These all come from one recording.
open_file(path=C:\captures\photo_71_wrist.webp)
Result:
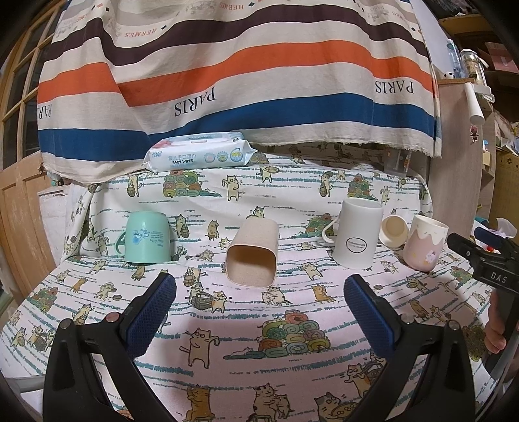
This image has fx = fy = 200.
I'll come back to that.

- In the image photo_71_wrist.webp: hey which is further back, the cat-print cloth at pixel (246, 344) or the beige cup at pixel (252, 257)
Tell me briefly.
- The beige cup sits farther back.
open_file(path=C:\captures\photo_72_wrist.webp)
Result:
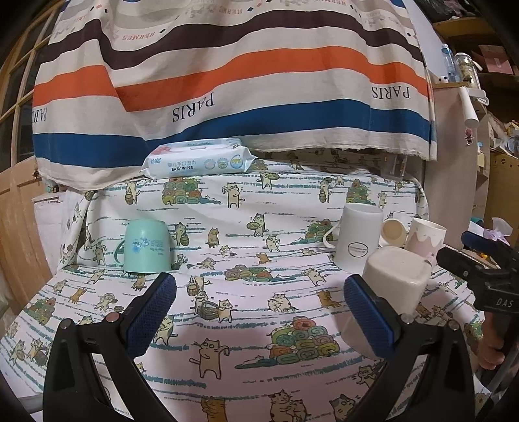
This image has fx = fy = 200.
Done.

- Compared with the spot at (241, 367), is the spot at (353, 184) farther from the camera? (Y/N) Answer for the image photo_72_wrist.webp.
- Y
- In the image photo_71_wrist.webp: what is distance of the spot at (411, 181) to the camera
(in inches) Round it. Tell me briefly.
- It's about 18 in away.
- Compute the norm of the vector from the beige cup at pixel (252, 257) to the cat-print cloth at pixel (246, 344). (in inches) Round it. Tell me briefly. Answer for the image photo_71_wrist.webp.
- My estimate is 6 in.
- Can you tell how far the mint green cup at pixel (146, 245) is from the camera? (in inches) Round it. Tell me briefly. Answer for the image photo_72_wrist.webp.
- 11 in from the camera.
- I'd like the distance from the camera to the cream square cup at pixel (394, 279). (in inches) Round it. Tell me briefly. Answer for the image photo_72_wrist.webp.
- I'd say 5 in.
